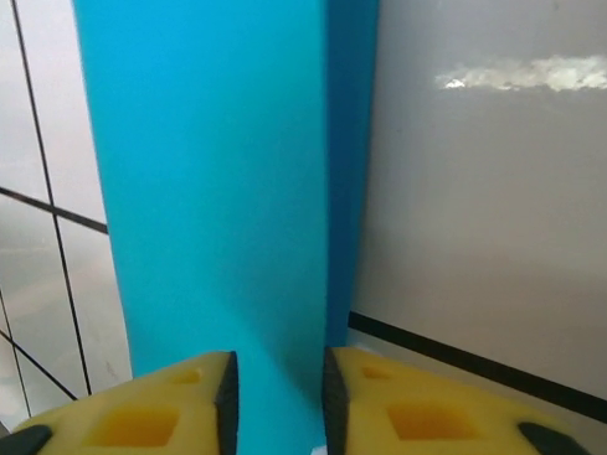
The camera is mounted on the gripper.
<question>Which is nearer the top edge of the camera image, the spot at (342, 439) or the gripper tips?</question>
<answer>The gripper tips.</answer>
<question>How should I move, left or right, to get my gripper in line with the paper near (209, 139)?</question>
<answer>Left.</answer>
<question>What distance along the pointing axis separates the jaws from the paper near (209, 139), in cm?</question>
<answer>3.3 centimetres.</answer>
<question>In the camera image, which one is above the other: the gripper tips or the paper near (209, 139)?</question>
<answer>The paper near (209, 139).</answer>
